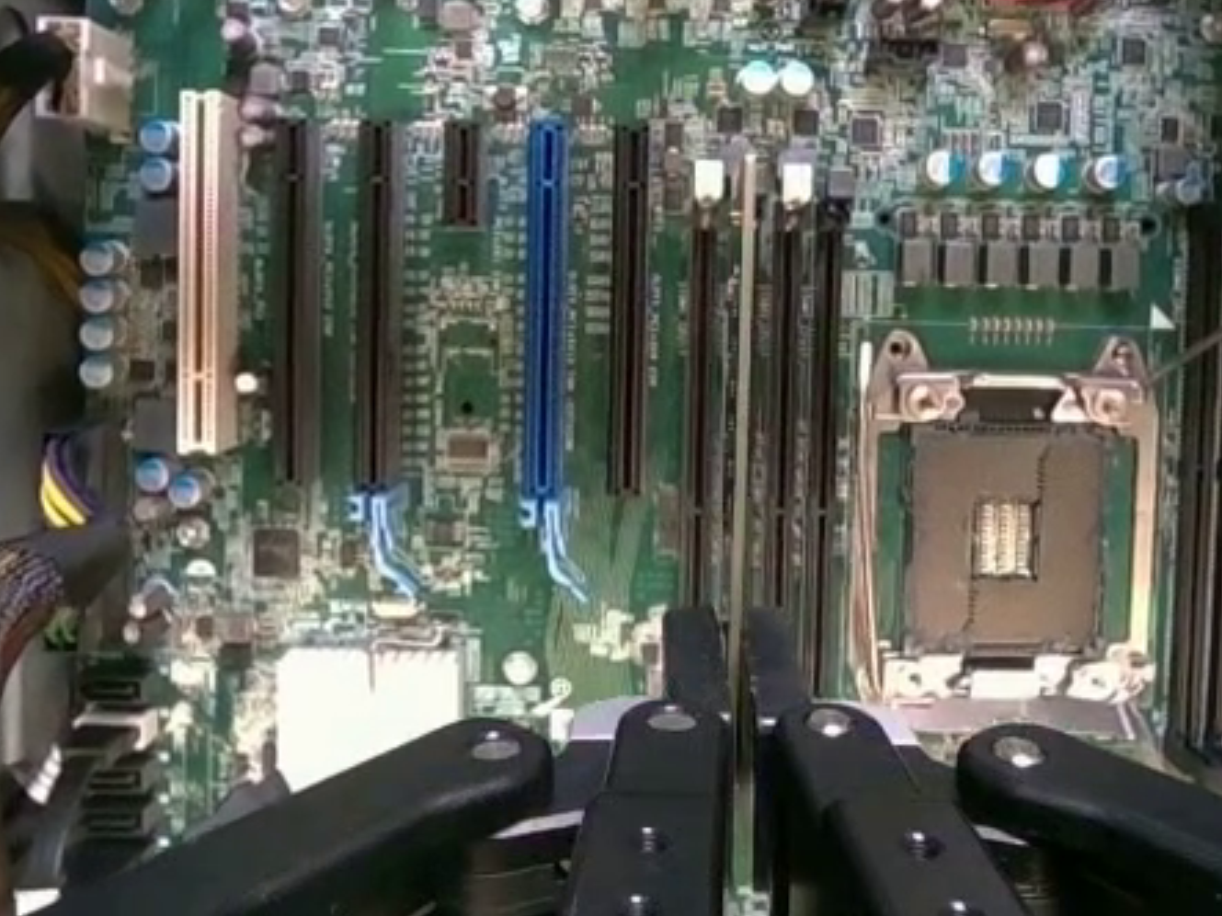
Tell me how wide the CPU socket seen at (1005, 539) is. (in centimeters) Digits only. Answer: 7.6
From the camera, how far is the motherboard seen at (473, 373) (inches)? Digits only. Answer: 10.5
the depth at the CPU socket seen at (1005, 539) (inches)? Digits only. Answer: 10.6
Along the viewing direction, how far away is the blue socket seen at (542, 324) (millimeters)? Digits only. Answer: 257
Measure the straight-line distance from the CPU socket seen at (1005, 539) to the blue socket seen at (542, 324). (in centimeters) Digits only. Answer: 12.7
